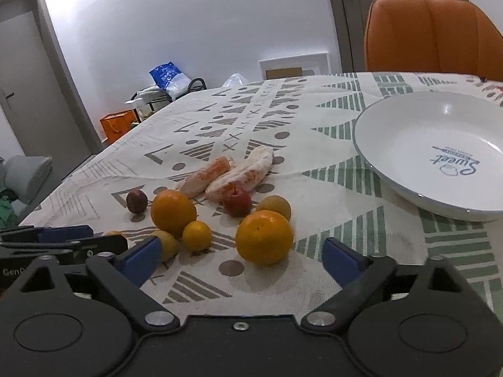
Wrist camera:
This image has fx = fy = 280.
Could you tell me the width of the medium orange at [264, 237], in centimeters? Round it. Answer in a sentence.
Edge to edge, the medium orange at [264, 237] spans 4cm.
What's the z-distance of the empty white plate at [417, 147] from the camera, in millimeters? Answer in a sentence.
The distance between the lens and the empty white plate at [417, 147] is 239mm.
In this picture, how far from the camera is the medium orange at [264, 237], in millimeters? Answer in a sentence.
Seen from the camera, the medium orange at [264, 237] lies at a depth of 174mm.
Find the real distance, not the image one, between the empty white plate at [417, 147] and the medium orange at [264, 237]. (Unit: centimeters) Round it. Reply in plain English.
Straight-line distance, the empty white plate at [417, 147] to the medium orange at [264, 237]: 19cm.
